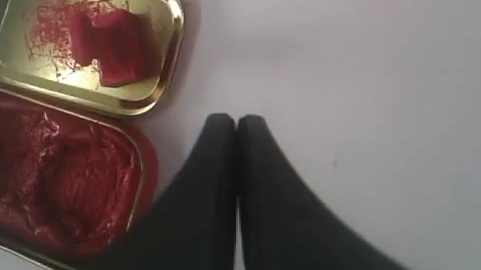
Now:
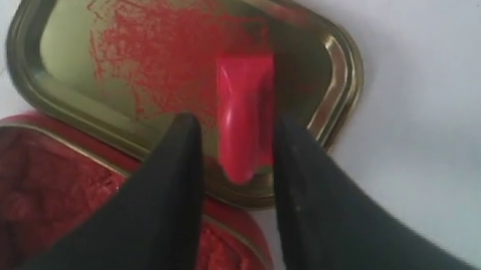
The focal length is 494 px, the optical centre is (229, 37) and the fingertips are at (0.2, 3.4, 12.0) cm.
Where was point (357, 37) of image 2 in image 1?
out of view
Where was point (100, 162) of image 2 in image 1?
[32, 100]
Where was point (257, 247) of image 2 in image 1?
[138, 143]
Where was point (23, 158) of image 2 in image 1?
out of view
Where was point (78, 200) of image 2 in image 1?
[24, 144]
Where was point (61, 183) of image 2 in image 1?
[12, 134]
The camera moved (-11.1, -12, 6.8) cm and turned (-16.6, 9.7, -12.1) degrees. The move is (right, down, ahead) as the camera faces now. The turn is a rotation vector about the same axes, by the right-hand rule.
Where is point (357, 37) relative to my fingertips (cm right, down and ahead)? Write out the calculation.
In image 1: out of view, so can't triangulate
Depth ~ 19.8 cm
Right of the camera = (x - centre x) * depth / focal length = (357 - 229) * 19.8 / 494 = 5.1 cm
Down from the camera = (y - centre y) * depth / focal length = (37 - 37) * 19.8 / 494 = 0.0 cm
Offset = (right, down, depth) - fingertips = (5.1, 0.0, 19.8) - (0.2, 3.4, 12.0) = (4.9, -3.4, 7.8) cm
Would the fingertips close on that exact spot? no
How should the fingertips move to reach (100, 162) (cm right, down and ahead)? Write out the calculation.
In image 1: (32, 100)
Lens distortion: small
With the camera's turn undone = (32, 100) rotated by (16.6, -9.7, 12.1) degrees = (-72, -102)
Shift in y = -102 - 162 = -264 px
Pixels from centre = -102 - 37 = -139 px
Depth = (focal length * move down - pixels from centre * move ahead) / shift = (494 * (-12) - (-139) * 6.8) / (-264) = (-5928 - (-945.2)) / (-264) = -4982.8 / (-264) = 18.9 cm
Right of the camera = (x - centre x) * depth / focal length = (100 - 229) * 18.9 / 494 = -4.9 cm
Down from the camera = (y - centre y) * depth / focal length = (162 - 37) * 18.9 / 494 = 4.8 cm
Offset = (right, down, depth) - fingertips = (-4.9, 4.8, 18.9) - (0.2, 3.4, 12.0) = (-5.1, 1.4, 6.9) cm
Would the fingertips close on that exact spot? no
